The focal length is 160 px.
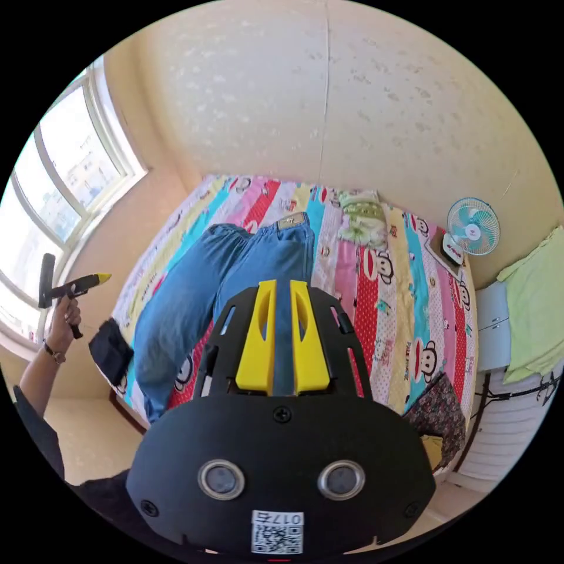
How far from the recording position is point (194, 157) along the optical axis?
3.406 feet

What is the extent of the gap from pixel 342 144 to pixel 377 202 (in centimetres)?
40.3

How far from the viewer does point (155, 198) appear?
1.169 m

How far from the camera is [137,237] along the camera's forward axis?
1.102 meters

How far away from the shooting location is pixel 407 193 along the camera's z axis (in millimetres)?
751

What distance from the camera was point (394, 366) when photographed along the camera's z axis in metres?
0.539

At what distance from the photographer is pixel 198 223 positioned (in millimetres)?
995

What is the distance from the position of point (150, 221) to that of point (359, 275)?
175.0 centimetres

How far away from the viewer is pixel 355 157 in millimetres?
724

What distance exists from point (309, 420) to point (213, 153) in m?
1.540

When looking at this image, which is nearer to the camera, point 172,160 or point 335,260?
point 335,260

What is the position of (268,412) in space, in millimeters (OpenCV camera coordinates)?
(-4, 41, 45)

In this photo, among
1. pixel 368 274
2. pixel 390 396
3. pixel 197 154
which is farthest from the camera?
pixel 197 154

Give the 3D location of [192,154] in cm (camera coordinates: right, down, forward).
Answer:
(-73.9, -113.1, 101.2)

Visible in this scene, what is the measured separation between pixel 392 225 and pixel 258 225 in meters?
0.802

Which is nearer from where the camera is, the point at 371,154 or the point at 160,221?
the point at 371,154

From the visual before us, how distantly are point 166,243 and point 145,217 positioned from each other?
2.049 feet

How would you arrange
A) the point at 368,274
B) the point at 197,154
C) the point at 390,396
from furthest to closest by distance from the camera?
the point at 197,154
the point at 368,274
the point at 390,396

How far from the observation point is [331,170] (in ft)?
2.851

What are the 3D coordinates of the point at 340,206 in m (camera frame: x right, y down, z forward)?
(0.374, -0.496, 0.904)

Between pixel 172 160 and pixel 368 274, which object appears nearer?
pixel 368 274

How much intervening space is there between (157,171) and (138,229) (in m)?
0.584

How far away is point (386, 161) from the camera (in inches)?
25.80
